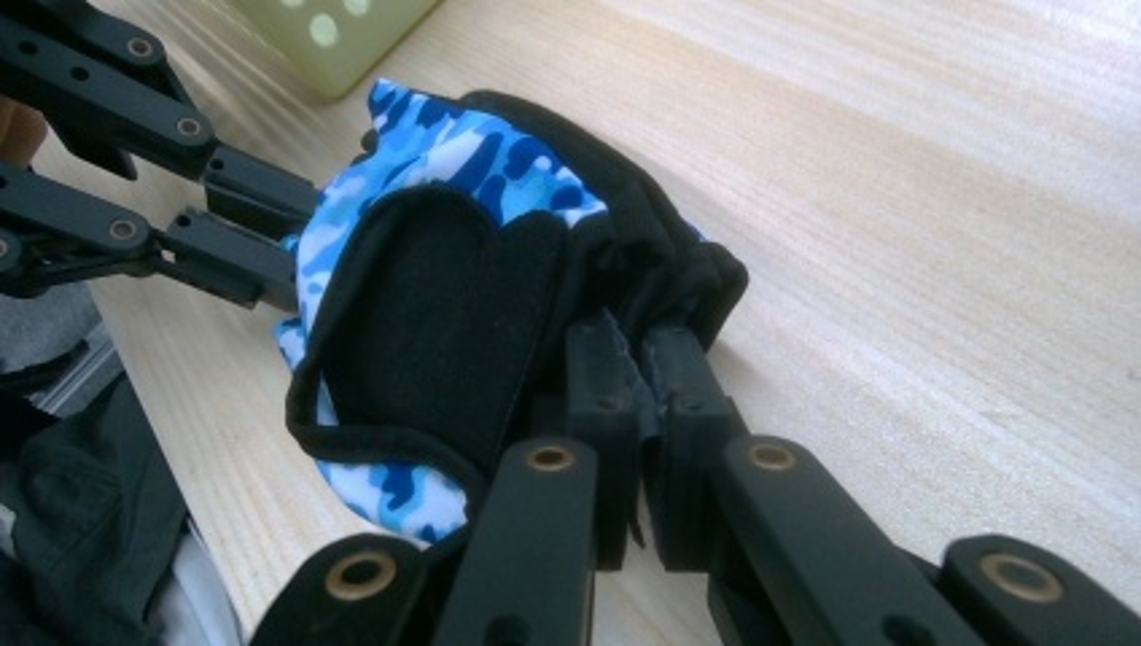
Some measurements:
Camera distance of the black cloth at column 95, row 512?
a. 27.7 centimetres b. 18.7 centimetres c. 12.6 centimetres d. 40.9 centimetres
a

